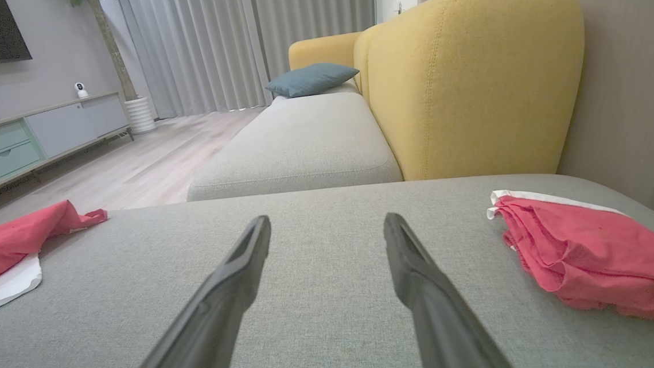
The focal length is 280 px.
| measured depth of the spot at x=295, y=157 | 74cm |
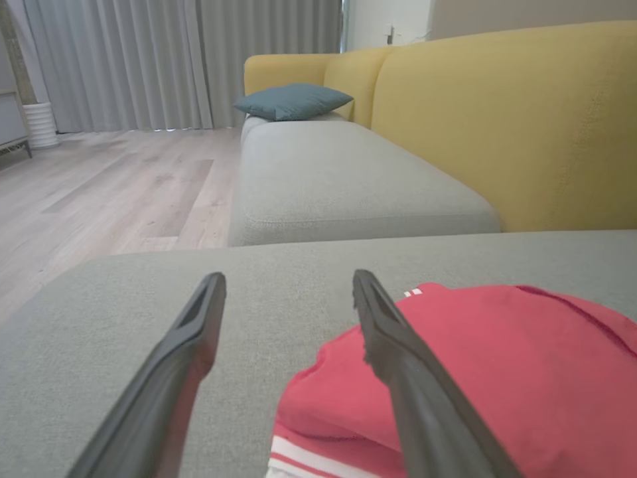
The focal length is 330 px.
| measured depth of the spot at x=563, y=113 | 61cm |
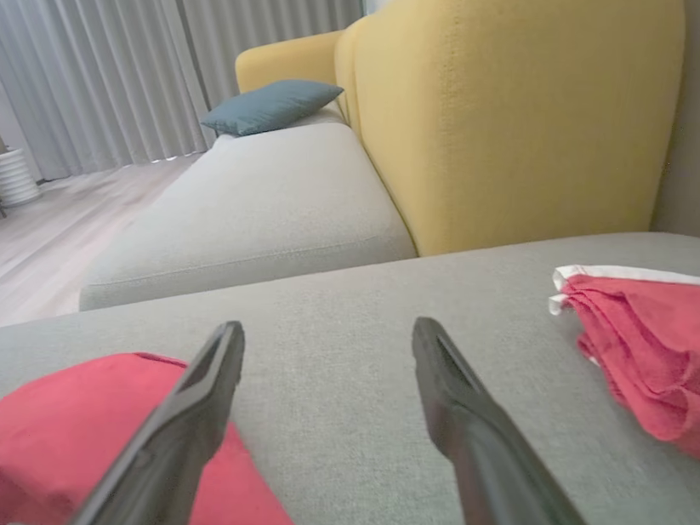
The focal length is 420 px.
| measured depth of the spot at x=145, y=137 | 359cm |
